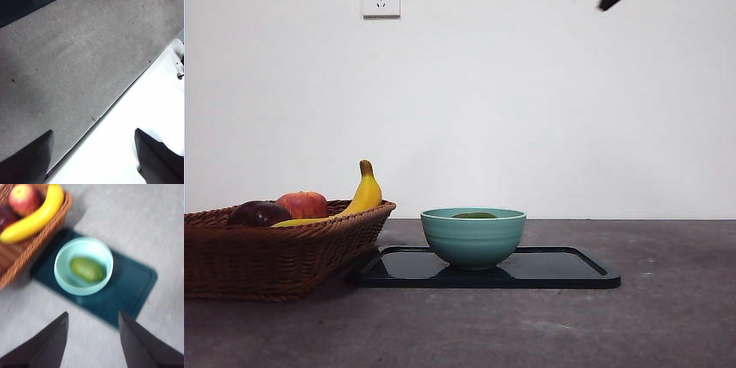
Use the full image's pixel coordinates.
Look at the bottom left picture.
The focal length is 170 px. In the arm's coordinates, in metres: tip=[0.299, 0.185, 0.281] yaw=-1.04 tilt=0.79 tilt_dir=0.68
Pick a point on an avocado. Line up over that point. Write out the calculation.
Avocado: pixel (86, 269)
Where the gripper would land: (110, 338)
Error right in the image ≈ -0.040 m
Error up in the image ≈ 0.128 m
Image right, in the arm's axes = (cos(yaw), sin(yaw)) = (cos(-1.04), sin(-1.04)) = (0.506, -0.862)
Image up, in the arm's axes = (-sin(yaw), cos(yaw)) = (0.862, 0.506)
Move = error right × image right + error up × image up = -0.040 × (0.506, -0.862) + 0.128 × (0.862, 0.506) = (0.090, 0.099) m
Target = tip + move = (0.299, 0.185) + (0.090, 0.099) = (0.389, 0.284) m
Distance to move = √(0.090² + 0.099²) = 0.134 m
Already lined up (within 0.02 m)? 0.134 ≥ 0.02, so no
